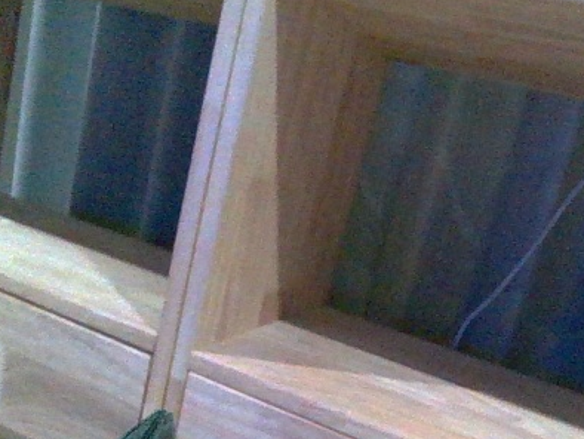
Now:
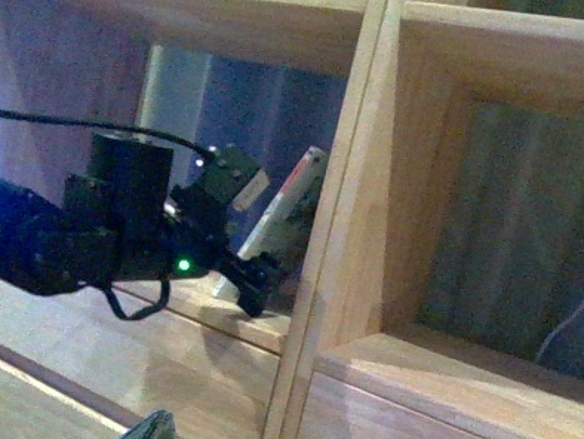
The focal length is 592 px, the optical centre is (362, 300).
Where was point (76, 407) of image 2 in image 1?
out of view
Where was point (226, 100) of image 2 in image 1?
[118, 54]
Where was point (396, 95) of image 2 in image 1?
[277, 49]
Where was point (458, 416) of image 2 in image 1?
[349, 422]
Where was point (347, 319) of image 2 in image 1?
[232, 309]
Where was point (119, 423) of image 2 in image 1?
out of view
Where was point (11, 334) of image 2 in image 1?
out of view
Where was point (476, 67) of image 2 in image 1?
[375, 18]
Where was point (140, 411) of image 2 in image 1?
out of view
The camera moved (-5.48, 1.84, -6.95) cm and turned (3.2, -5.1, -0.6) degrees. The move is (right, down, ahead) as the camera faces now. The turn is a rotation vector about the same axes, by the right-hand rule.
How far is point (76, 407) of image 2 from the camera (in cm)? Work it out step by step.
In image 1: out of view, so can't triangulate
Depth ≈ 71.7 cm
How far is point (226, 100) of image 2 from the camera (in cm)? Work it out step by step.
In image 1: (118, 54)
Lens distortion: small
Corrected for the turn = (118, 54) rotated by (-3.2, 5.1, 0.6) degrees = (184, 97)
Disparity in x = 184 - 226 = -42 px
Pixels from centre = 184 - 362 = -178 px
Depth = (focal length × move right - pixels from centre × move ahead) / disparity = (592 × (-5.48) - (-178) × (-6.95)) / (-42) = (-3244.16 - 1237.1) / (-42) = -4481.26 / (-42) = 106.7 cm
